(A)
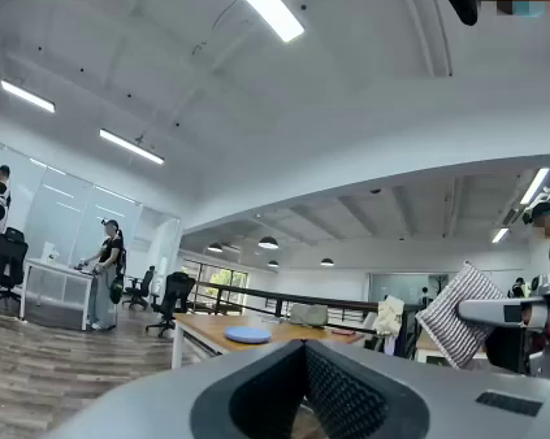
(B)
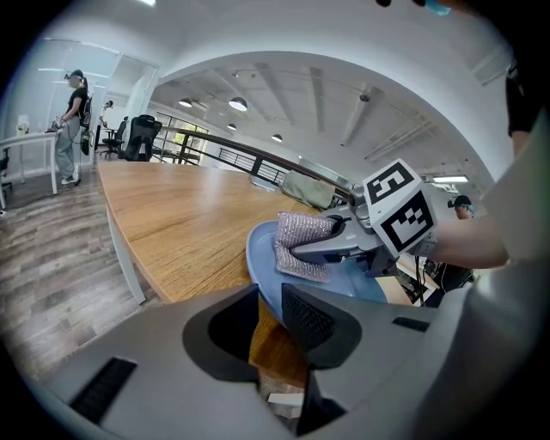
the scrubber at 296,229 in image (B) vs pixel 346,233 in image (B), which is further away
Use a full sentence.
As for the scrubber at 296,229 in image (B) and pixel 346,233 in image (B), the farther away is the scrubber at 296,229 in image (B).
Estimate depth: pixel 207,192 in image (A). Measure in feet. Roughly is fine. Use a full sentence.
The range from the camera to pixel 207,192 in image (A) is 14 ft.
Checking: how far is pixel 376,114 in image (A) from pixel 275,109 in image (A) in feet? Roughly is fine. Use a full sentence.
The vector from pixel 376,114 in image (A) to pixel 275,109 in image (A) has a length of 6 ft.
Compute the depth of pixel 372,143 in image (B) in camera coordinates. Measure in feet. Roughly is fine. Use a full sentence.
The camera is separated from pixel 372,143 in image (B) by 12 ft.
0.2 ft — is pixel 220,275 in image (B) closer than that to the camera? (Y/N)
N.
